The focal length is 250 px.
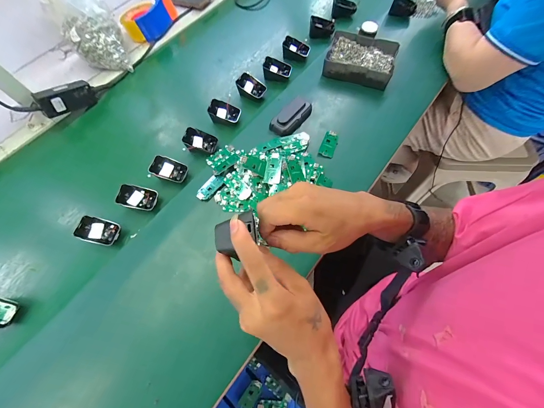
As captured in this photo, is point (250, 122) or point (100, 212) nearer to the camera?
point (250, 122)

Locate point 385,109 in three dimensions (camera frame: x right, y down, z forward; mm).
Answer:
(272, -228, 591)

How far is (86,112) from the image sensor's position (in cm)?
64.6

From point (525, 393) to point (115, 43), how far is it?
931 mm

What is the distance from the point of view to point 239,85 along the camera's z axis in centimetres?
58.1

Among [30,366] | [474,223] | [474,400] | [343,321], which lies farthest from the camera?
[343,321]

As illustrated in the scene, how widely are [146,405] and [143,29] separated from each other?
0.862m

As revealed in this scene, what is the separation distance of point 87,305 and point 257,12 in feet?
2.961

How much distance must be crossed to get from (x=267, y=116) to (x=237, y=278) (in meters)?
0.440

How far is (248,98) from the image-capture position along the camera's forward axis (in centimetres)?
60.1

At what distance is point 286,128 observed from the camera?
53.4cm

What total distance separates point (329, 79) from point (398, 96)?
168mm

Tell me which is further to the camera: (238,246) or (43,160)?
(43,160)

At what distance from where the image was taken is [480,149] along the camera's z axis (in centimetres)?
73.3

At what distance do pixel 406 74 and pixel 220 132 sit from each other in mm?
461

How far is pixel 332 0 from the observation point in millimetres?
743

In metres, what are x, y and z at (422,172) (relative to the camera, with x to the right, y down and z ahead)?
(0.580, -0.123, 0.950)

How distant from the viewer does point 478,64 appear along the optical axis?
563 millimetres

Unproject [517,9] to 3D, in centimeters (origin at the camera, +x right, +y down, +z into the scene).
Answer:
(48.6, -38.4, 48.6)

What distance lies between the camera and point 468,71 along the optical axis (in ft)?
1.889

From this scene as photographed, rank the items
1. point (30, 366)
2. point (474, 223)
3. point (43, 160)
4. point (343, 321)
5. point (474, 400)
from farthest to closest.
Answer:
point (43, 160) → point (343, 321) → point (30, 366) → point (474, 223) → point (474, 400)

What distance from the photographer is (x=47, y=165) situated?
61.3cm

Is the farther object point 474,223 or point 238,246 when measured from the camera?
point 474,223
